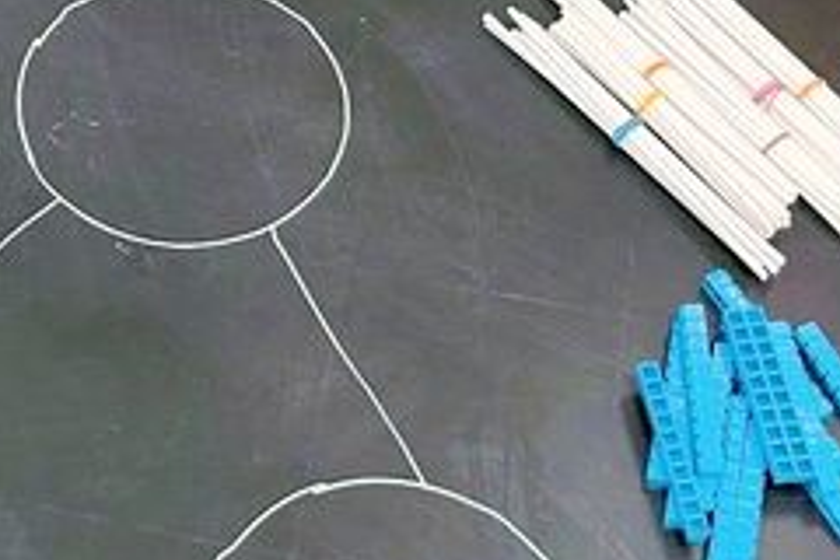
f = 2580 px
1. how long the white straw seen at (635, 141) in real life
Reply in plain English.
Roughly 177mm at its longest.
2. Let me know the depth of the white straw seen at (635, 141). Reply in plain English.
1187mm.
